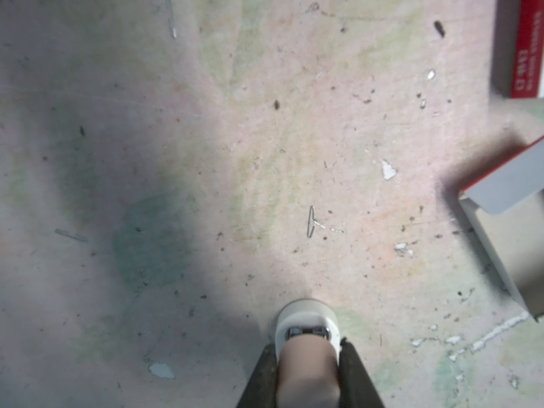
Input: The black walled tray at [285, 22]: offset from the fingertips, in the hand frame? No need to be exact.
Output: Not visible
Input: Any grey tray in view? True or false?
Output: True
